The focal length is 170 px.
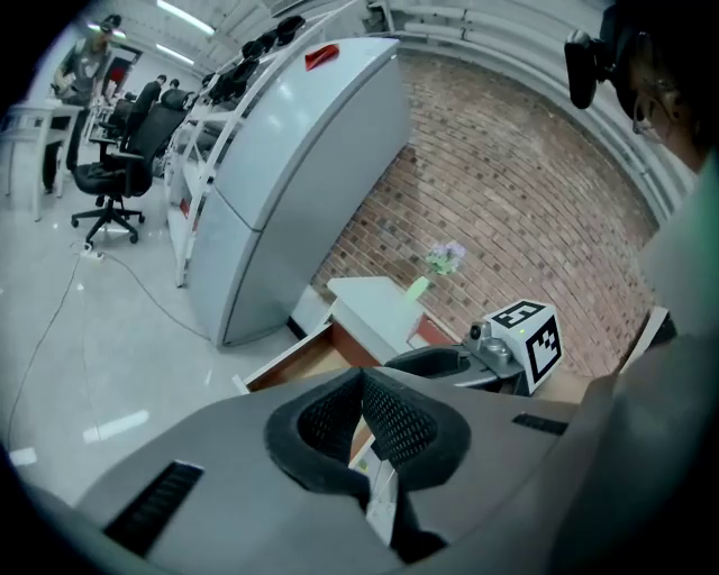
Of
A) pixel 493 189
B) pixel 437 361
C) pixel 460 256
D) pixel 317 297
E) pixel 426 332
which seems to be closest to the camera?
pixel 437 361

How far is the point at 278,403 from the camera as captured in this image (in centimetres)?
6.2

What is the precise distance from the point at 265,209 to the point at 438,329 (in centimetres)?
70.0

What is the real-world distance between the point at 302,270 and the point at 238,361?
631 millimetres

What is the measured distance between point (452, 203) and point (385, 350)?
0.863 metres

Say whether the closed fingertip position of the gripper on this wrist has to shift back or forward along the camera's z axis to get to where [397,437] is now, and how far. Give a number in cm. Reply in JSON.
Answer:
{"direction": "back", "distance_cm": 4.3}

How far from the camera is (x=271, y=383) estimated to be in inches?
15.92

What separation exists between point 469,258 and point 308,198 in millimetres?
839

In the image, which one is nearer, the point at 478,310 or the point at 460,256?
the point at 460,256

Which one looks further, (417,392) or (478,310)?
(478,310)

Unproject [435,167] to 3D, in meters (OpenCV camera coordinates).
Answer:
(0.433, -0.692, 0.831)

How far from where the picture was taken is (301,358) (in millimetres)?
492

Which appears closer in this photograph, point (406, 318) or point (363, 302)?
point (363, 302)

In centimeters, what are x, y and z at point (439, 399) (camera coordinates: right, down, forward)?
(3.5, 5.0, 6.4)

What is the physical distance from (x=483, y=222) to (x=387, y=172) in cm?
64.0

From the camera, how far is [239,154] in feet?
1.717

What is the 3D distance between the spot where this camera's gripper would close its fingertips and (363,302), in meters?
0.332

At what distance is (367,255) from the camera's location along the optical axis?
102.6 centimetres

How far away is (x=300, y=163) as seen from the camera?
0.473 meters

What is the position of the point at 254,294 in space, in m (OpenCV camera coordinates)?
(-0.506, 0.041, 0.733)

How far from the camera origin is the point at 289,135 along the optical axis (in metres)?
0.423

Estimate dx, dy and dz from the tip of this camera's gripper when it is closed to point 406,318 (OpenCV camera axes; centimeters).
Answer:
(14.1, 5.3, 43.6)

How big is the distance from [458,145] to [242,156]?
1143 millimetres

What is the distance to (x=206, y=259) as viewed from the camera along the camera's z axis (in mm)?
663

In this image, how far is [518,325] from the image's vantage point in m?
0.130

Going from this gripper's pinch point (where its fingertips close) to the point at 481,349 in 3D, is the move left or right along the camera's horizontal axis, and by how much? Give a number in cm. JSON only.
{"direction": "right", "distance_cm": 13.0}

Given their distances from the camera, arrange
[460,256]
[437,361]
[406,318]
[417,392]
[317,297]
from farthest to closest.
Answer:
[317,297] > [460,256] > [406,318] > [437,361] > [417,392]
